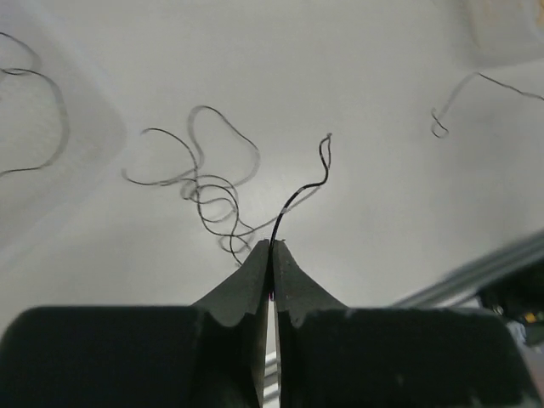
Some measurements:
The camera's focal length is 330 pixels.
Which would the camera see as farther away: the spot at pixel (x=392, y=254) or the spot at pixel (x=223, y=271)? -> the spot at pixel (x=392, y=254)
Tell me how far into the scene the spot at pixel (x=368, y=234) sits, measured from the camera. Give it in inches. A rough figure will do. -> 19 in
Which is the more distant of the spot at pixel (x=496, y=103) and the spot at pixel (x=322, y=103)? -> the spot at pixel (x=496, y=103)
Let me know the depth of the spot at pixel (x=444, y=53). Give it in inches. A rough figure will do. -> 20 in
